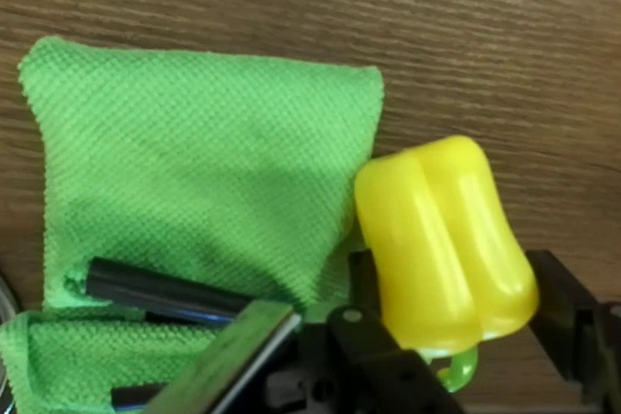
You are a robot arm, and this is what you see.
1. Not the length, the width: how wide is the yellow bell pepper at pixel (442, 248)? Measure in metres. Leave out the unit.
0.040
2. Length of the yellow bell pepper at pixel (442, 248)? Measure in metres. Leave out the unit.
0.059
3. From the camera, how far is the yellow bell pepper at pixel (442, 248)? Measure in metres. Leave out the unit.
0.150
